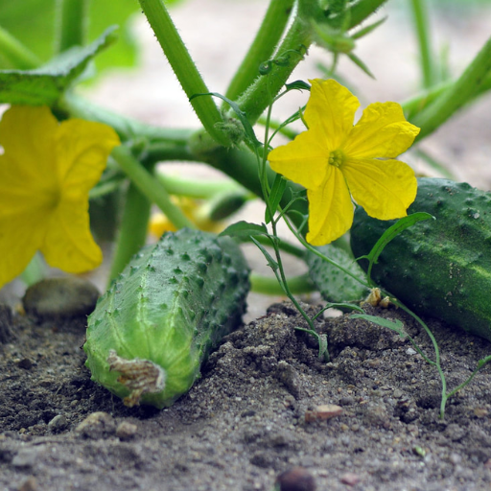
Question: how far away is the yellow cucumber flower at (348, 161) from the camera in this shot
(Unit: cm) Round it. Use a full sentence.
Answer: The yellow cucumber flower at (348, 161) sits 29 centimetres from the camera.

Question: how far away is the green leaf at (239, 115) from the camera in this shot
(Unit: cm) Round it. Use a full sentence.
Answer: The green leaf at (239, 115) sits 27 centimetres from the camera.

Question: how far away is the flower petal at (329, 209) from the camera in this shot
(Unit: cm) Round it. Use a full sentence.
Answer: The flower petal at (329, 209) sits 28 centimetres from the camera.

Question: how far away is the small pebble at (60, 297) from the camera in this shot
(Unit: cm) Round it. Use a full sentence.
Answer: The small pebble at (60, 297) sits 35 centimetres from the camera.

